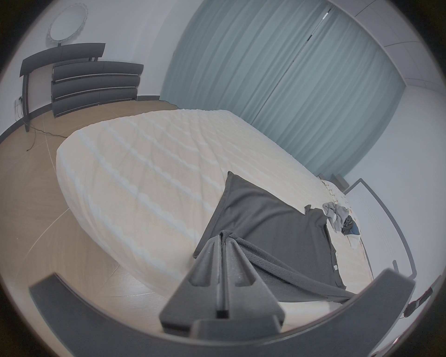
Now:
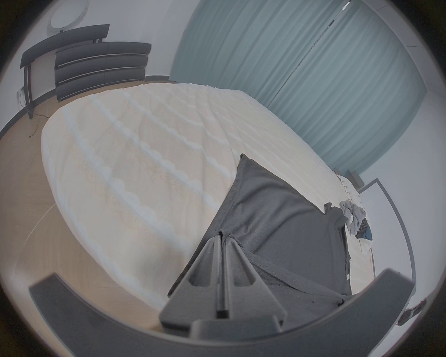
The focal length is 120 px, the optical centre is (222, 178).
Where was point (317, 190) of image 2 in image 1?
[297, 195]
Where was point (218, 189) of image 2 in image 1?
[212, 198]
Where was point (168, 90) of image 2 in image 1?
[166, 119]
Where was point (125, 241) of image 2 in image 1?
[153, 234]
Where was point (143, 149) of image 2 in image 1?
[157, 171]
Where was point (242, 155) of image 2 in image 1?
[228, 172]
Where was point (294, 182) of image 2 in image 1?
[274, 190]
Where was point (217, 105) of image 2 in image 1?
[207, 130]
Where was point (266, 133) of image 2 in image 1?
[250, 150]
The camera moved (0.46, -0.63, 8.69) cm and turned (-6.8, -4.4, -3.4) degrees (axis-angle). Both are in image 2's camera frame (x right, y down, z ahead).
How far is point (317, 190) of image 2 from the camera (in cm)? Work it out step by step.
Same point in image 1: (297, 195)
Lens distortion: too large to triangulate
Depth by eye ≈ 44.4 cm
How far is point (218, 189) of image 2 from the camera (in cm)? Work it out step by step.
Same point in image 1: (212, 198)
Lens distortion: small
Without the rotation = (212, 198) rotated by (6.8, 4.4, 3.4) degrees = (221, 183)
Parallax in y = 183 − 189 = -6 px, too small to triangulate
Depth by eye ≈ 20.9 cm
